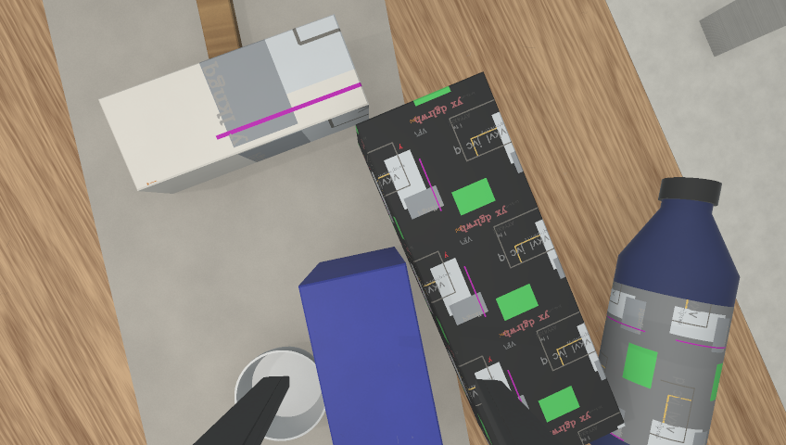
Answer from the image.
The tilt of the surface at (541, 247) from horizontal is 0 degrees.
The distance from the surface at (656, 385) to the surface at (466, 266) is 0.131 meters.
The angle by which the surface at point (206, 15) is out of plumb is 89 degrees.
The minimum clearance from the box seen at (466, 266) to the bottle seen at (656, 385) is 0.004 meters.
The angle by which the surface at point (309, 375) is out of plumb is 90 degrees.
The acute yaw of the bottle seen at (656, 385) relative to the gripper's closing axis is 81 degrees.
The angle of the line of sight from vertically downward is 4 degrees.
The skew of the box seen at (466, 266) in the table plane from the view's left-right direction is 67 degrees.
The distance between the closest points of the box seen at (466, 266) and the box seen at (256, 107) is 0.011 meters.
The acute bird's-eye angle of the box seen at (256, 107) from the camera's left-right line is 21 degrees.
